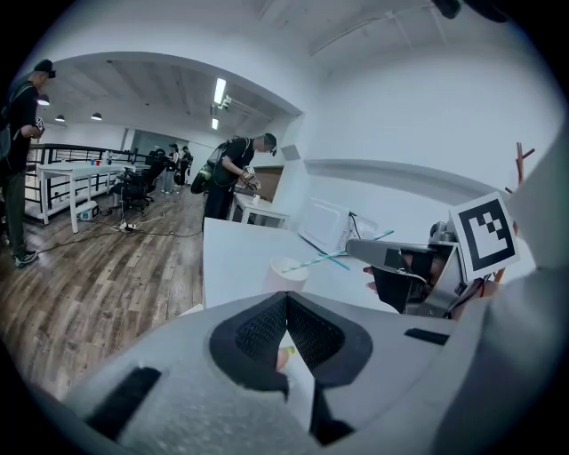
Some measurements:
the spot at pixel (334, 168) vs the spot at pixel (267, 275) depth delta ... 1.1 metres
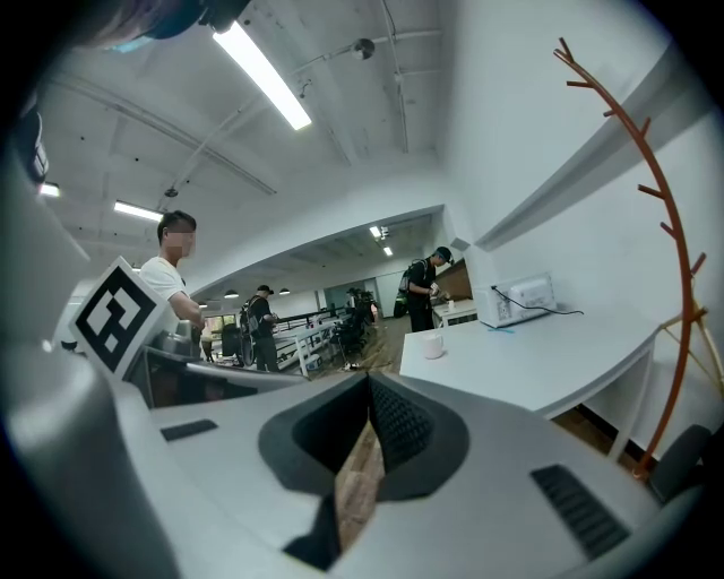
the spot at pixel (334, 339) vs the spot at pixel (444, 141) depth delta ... 1.5 metres
